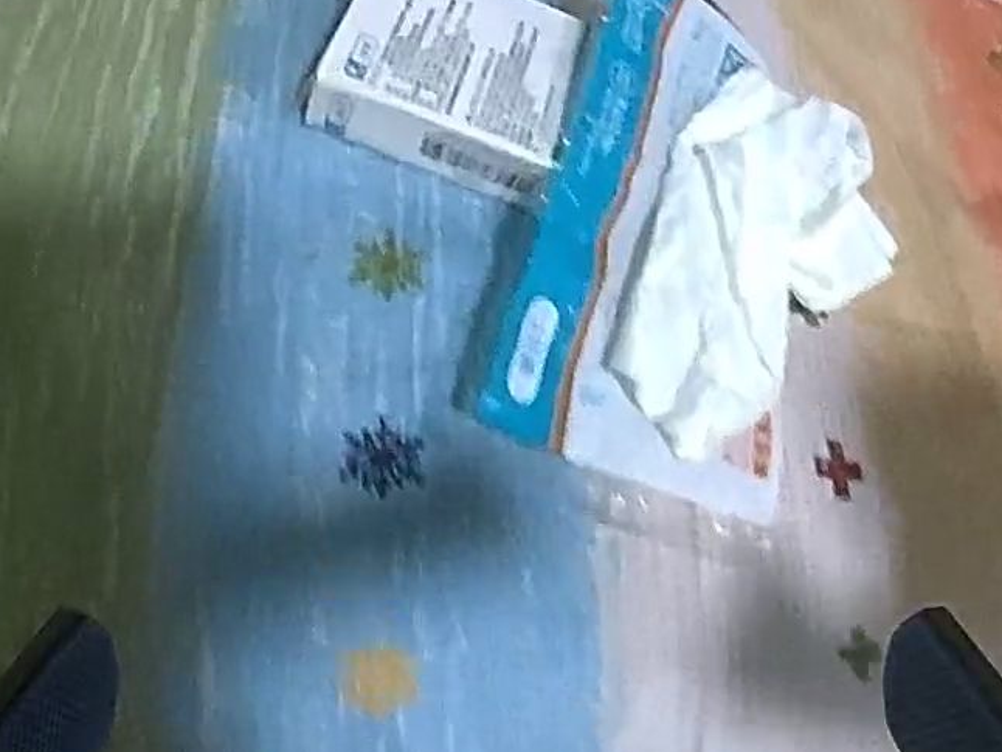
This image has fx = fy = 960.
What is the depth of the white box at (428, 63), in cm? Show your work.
Physical size ≈ 7.7 cm
Opposite edges: (336, 27), (564, 117)
Apparent size = √((564 − 336)² + (117 − 27)²) = 245 px
Distance = focal length × physical size / apparent size = 960 × 7.7 / 245 = 30.2 cm
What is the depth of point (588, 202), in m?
0.282
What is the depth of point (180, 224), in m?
0.267
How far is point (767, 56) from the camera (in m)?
0.374
